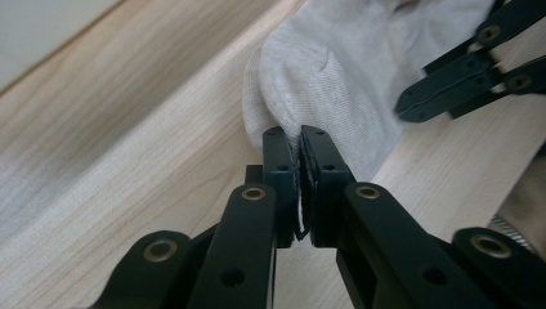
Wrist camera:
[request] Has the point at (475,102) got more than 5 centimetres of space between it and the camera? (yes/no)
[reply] yes
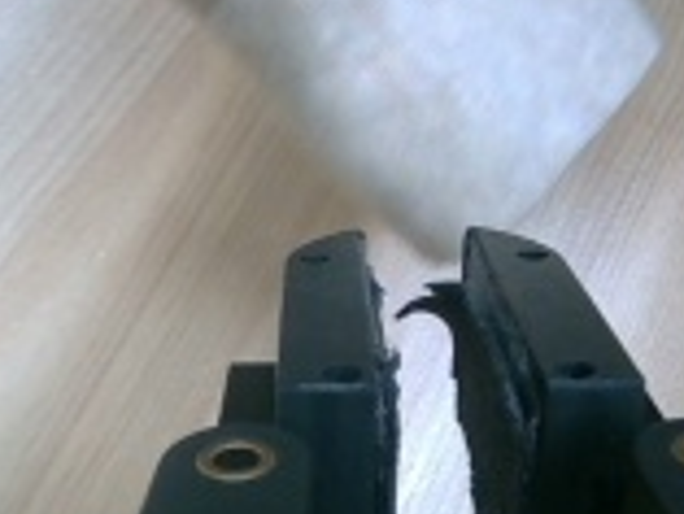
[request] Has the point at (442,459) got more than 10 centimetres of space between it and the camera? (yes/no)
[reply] yes
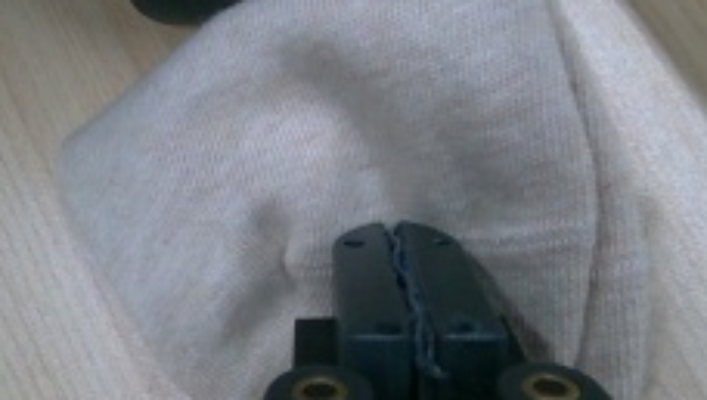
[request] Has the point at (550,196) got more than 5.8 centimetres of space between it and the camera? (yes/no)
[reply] yes
